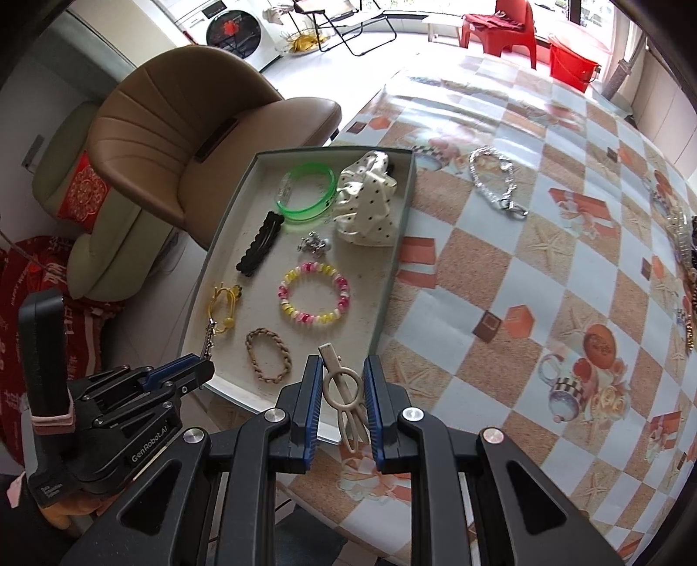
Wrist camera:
<question>In this picture, how far from the camera is the surface at column 174, row 307? Roughly is fine.</question>
<answer>Around 1.13 m.</answer>
<question>In this picture, how far from the camera is the surface at column 250, row 362? Roughly is fine.</question>
<answer>Around 0.27 m.</answer>
<question>In this picture, how far from the camera is the surface at column 307, row 332? Roughly is fine.</question>
<answer>Around 0.26 m.</answer>
<question>In this picture, how far from the camera is the surface at column 183, row 100? Roughly is fine.</question>
<answer>Around 0.56 m.</answer>
<question>In this picture, how far from the camera is the surface at column 469, row 417? Roughly is fine.</question>
<answer>Around 0.20 m.</answer>
<question>In this picture, how far from the camera is the surface at column 139, row 236? Roughly is fine.</question>
<answer>Around 0.98 m.</answer>
